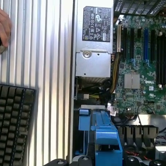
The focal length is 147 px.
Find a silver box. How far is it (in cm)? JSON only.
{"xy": [93, 41], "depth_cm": 25.9}
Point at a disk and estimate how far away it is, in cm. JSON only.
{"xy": [104, 139], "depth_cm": 10.6}
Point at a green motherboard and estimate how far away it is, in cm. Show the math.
Position in the image: (160, 67)
Edge pixels: (162, 114), (165, 16)
Span in the image = √((165 − 162)² + (114 − 16)²) = 98 px
Real span ≈ 27.8 cm
Distance from the camera = focal length × real span / span in the image = 147 × 27.8 / 98 = 41.7 cm
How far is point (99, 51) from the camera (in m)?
0.259
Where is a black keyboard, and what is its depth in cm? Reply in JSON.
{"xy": [5, 130], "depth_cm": 36.9}
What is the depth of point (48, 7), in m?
0.419
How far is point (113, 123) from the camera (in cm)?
39.7
